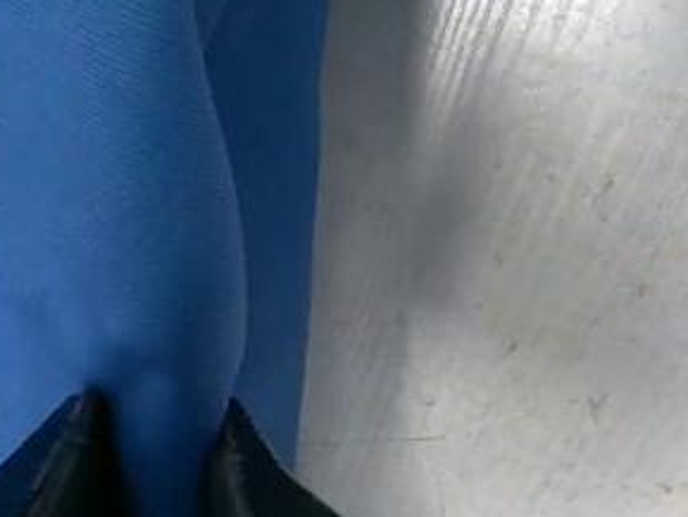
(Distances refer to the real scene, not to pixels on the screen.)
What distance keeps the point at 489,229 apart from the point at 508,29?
0.118 ft

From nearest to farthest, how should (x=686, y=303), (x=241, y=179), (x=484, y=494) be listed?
(x=241, y=179) → (x=686, y=303) → (x=484, y=494)

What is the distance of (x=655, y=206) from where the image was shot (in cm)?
17.2

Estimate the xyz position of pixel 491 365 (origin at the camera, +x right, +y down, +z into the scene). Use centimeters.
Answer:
(2.8, 2.1, 18.8)

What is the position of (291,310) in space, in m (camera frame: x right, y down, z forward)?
(-0.010, 0.010, 0.173)

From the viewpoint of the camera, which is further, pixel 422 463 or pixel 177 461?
pixel 422 463

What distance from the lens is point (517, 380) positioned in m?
0.187

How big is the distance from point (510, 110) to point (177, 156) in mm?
75

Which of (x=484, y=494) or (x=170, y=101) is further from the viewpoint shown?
(x=484, y=494)

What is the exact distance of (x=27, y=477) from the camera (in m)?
0.100

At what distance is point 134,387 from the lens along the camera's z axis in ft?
0.416

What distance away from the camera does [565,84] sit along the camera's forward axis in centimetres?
17.1

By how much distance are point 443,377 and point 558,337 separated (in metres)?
0.023

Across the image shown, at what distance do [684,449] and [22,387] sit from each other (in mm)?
121

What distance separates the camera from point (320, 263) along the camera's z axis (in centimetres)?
19.2

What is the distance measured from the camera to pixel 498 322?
18.6cm

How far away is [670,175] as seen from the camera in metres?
0.170

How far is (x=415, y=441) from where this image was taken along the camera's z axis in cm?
19.7

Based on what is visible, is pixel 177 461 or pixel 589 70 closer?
pixel 177 461

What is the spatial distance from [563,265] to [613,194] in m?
0.015

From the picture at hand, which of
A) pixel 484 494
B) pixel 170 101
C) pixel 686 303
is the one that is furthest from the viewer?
pixel 484 494

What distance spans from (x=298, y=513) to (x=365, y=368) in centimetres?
10.1

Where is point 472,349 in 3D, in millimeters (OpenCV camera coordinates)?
(24, 18, 188)
